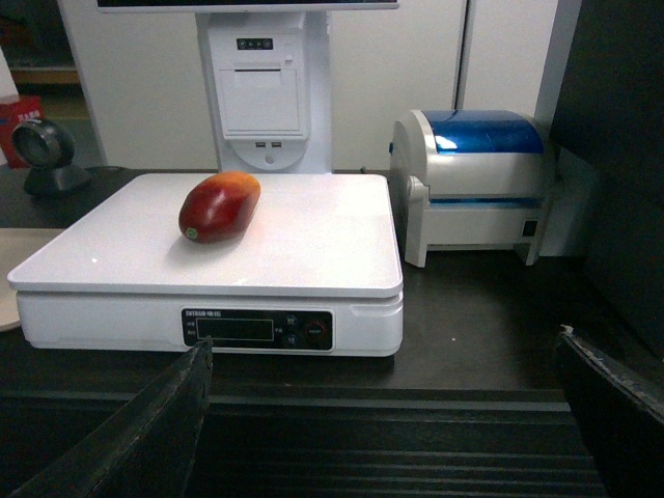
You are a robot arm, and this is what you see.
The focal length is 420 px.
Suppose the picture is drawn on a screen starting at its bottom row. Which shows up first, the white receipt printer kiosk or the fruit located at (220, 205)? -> the fruit
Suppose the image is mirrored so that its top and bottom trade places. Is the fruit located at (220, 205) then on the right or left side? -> left
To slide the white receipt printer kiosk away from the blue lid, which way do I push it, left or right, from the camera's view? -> left
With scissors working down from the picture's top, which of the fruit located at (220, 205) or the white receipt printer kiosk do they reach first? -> the white receipt printer kiosk
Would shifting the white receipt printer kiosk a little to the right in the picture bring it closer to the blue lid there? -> yes
